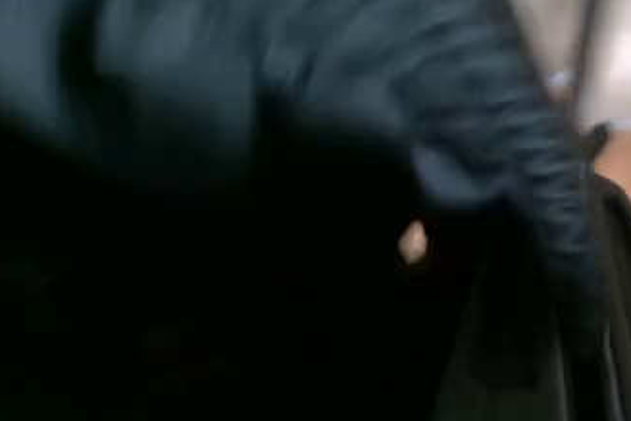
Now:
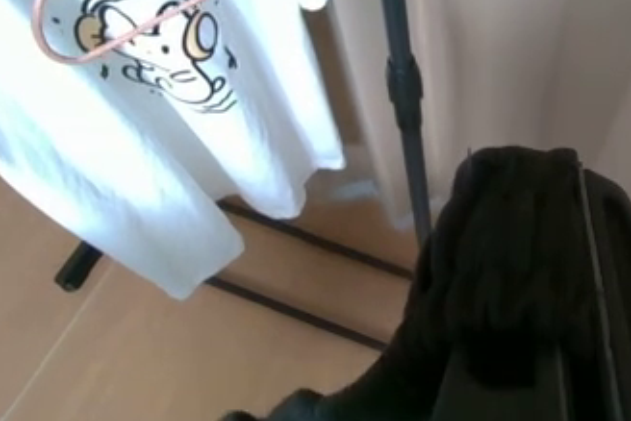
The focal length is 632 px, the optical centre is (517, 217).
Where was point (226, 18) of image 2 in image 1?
out of view
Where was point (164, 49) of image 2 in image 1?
out of view
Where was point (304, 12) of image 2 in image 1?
out of view
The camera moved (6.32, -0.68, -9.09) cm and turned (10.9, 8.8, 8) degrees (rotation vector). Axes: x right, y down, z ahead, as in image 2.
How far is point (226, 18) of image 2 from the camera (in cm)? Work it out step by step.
In image 1: out of view, so can't triangulate
Depth ~ 72.7 cm
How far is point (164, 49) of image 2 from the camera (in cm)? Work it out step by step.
In image 1: out of view, so can't triangulate
Depth ~ 67.4 cm
